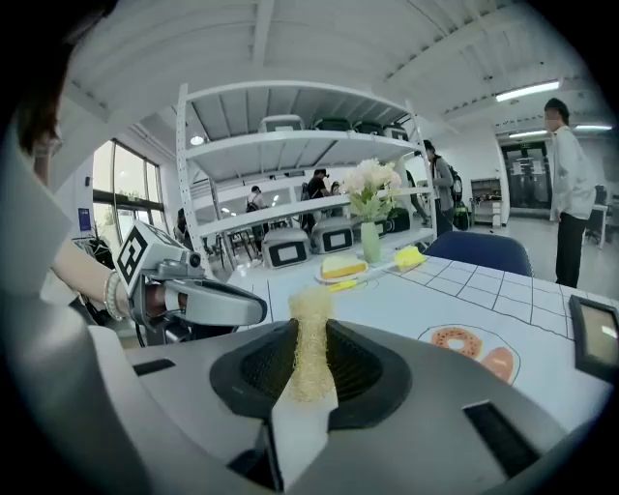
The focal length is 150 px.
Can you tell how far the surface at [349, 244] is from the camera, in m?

1.132 metres

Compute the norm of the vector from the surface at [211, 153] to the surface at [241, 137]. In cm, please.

18.6 centimetres

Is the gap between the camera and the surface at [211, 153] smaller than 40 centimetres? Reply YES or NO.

NO

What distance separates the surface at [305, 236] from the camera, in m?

0.967 metres

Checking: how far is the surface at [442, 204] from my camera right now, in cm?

130.8 centimetres

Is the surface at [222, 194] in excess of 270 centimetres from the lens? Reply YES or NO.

YES

